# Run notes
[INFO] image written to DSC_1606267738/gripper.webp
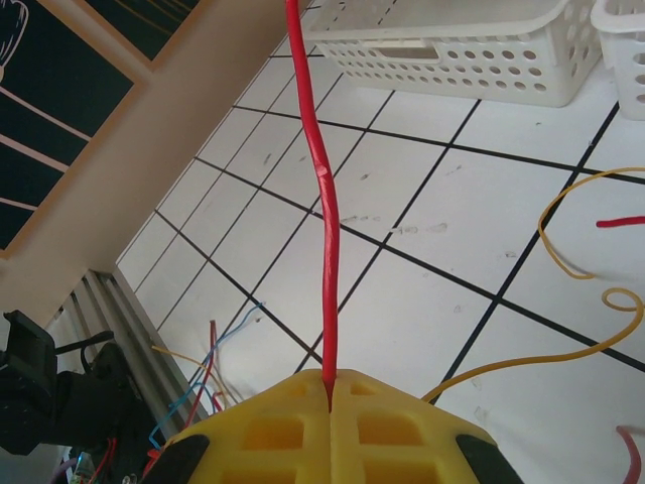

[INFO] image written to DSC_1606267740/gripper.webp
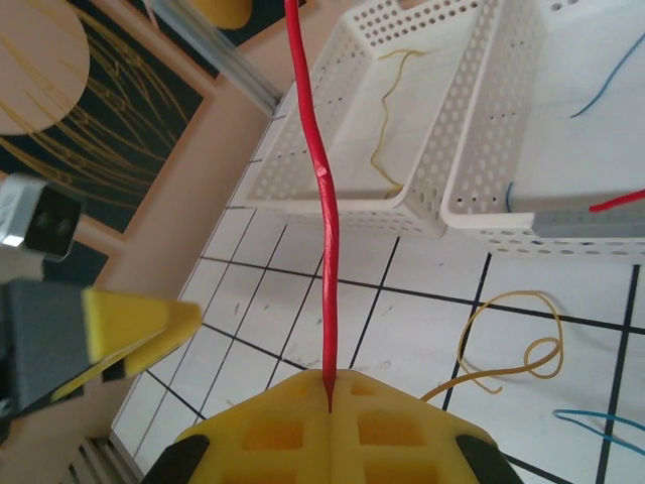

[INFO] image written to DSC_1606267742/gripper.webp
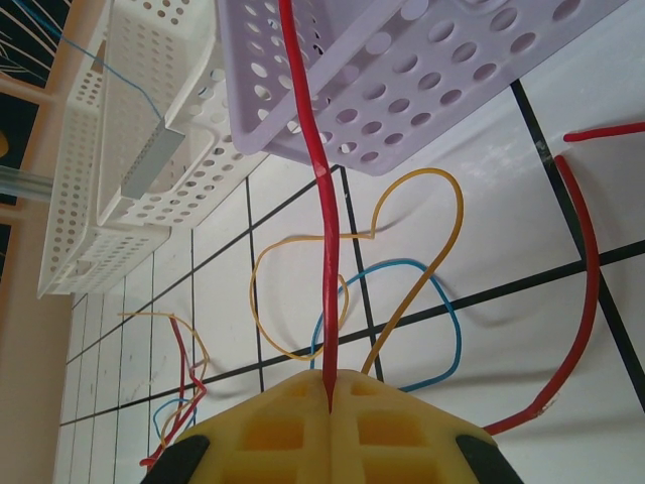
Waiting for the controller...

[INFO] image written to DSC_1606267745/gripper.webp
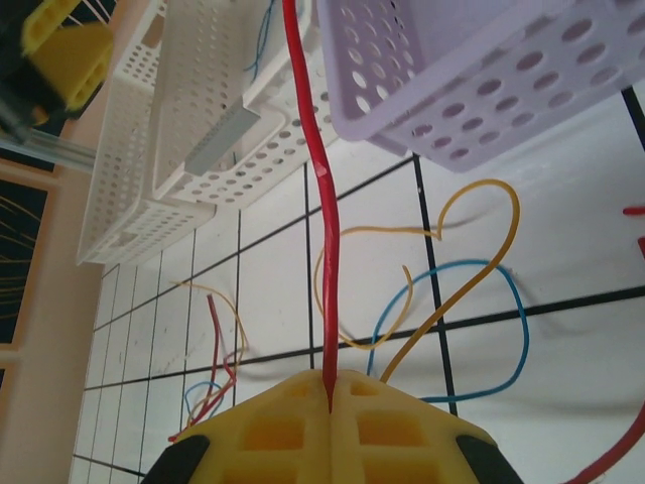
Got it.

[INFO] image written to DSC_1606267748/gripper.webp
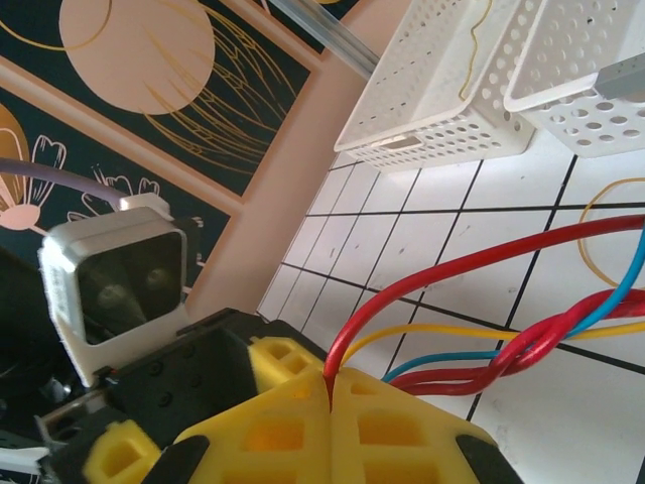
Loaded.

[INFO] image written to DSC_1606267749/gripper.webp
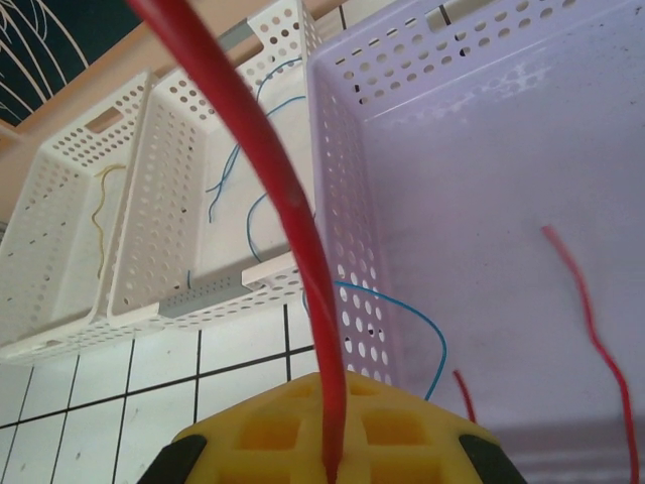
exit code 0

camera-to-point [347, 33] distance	30.2 cm.
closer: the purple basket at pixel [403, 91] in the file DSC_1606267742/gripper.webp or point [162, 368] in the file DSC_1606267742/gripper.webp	The purple basket at pixel [403, 91] in the file DSC_1606267742/gripper.webp.
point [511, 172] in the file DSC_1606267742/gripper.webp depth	15.8 cm.
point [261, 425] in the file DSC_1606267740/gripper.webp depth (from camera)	7.1 cm.
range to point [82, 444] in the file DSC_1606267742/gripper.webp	54.7 cm.
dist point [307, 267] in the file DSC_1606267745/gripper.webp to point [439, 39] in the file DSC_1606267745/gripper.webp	16.9 cm.
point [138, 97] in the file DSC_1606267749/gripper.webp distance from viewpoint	52.6 cm.
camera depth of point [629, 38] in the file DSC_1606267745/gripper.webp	13.2 cm.
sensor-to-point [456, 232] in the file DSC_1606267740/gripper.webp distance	36.5 cm.
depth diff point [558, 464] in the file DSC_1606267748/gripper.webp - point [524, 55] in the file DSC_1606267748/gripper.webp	-6.1 cm.
